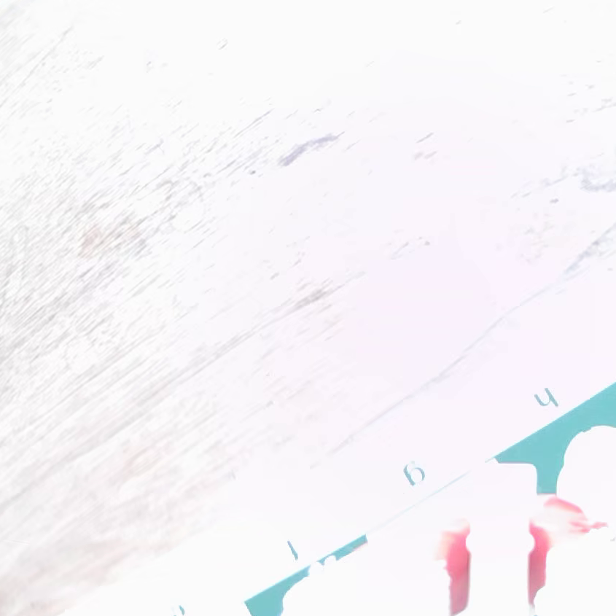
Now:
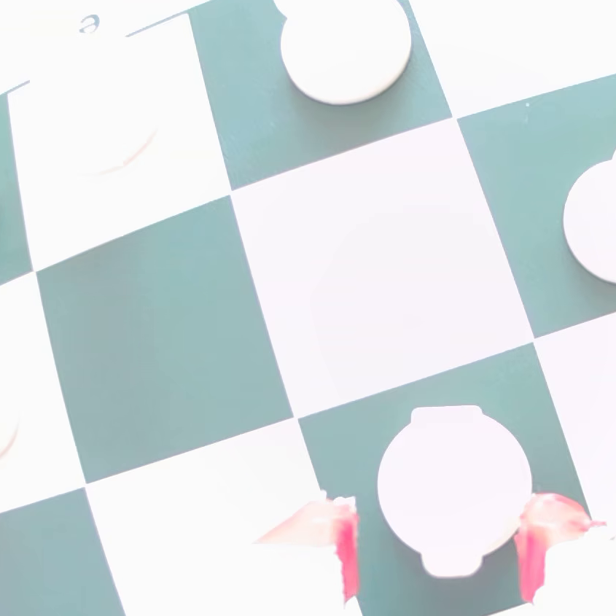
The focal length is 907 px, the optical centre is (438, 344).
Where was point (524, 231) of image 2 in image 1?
out of view
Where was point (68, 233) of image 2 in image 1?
out of view
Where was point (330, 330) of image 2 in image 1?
out of view
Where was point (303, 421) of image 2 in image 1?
out of view
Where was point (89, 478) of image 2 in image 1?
out of view
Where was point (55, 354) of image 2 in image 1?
out of view
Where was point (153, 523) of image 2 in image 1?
out of view
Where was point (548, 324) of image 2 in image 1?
out of view
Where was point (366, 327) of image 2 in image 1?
out of view
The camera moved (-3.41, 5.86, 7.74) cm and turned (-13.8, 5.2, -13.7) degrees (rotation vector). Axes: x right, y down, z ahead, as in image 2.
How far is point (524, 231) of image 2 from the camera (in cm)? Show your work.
In image 1: out of view, so can't triangulate
Depth by eye ≈ 13.9 cm
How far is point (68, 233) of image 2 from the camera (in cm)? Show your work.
In image 1: out of view, so can't triangulate
Depth by eye ≈ 14.2 cm
